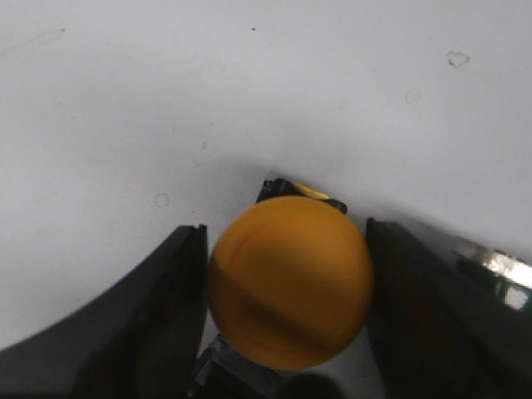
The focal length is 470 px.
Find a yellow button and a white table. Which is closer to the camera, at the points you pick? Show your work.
Yellow button: at (292, 281), depth ≈ 10.6 cm
White table: at (265, 51), depth ≈ 18.4 cm
Compare the depths: 10.6 < 18.4
Closer: yellow button
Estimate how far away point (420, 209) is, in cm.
18.5
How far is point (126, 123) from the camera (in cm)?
17.9
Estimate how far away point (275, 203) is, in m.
0.113
